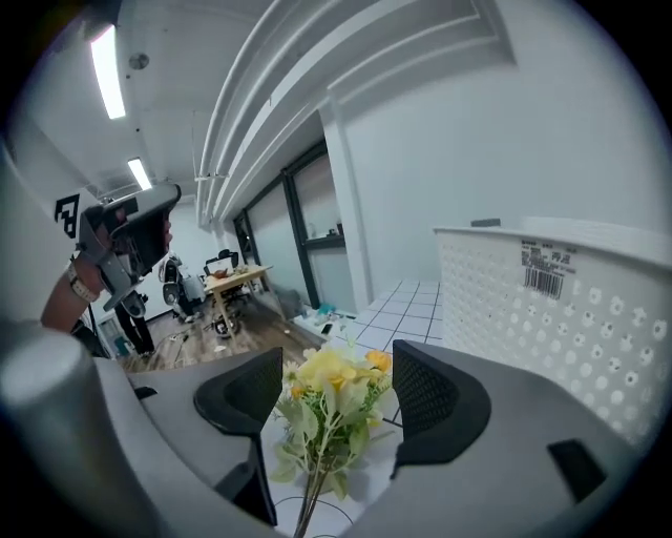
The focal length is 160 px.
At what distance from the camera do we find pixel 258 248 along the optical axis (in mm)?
2840

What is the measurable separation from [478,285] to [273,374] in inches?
8.29

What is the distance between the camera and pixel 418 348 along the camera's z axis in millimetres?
72

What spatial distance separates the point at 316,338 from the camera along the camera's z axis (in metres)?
1.52

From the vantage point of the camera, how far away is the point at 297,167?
1.42 metres

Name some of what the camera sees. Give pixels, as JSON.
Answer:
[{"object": "perforated wall", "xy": [567, 314]}, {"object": "flowers", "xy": [328, 405]}]

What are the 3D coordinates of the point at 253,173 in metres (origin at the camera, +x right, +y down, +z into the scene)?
(-0.952, -1.105, 1.525)

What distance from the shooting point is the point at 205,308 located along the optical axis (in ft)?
9.44

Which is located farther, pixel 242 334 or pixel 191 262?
pixel 191 262

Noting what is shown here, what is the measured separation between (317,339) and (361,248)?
1073 mm

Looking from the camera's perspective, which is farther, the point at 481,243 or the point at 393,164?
the point at 393,164

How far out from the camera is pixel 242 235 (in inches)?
128.43

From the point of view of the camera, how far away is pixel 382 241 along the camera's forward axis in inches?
33.23

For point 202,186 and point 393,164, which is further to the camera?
point 202,186

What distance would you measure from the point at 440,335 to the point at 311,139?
1527mm

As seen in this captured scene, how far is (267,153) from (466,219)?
165.8cm

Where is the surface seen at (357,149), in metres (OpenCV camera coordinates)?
(0.112, -0.665, 0.745)

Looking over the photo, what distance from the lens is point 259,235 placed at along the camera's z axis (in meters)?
2.64
